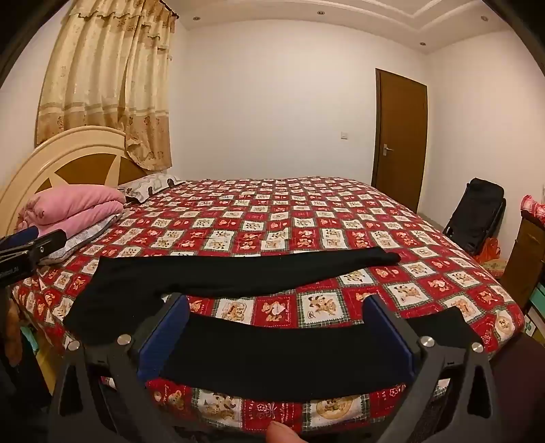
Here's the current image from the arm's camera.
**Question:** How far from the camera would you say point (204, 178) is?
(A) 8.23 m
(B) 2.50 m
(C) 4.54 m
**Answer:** (B) 2.50 m

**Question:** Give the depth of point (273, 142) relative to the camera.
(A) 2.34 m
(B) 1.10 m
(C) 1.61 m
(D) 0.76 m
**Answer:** (A) 2.34 m

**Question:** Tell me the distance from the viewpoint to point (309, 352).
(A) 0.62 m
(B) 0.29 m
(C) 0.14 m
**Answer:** (B) 0.29 m

